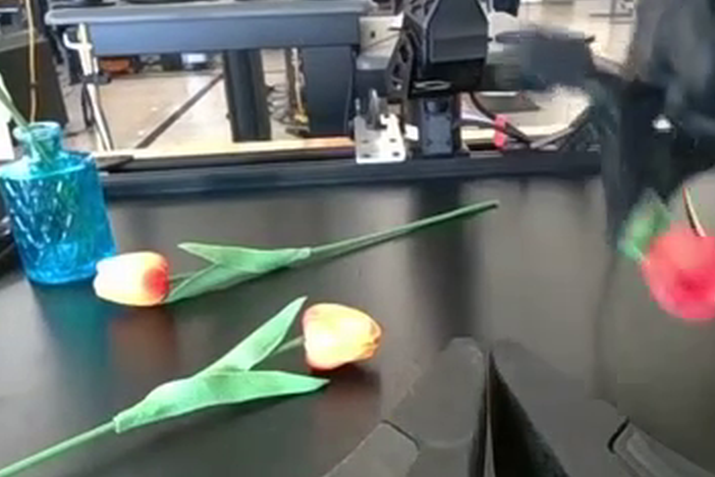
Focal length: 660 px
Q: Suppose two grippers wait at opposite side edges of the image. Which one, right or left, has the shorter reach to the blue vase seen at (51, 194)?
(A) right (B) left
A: B
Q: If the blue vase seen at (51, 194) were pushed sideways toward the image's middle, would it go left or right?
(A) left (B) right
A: B
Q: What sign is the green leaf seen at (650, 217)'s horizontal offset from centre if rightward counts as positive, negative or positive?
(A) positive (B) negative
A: A
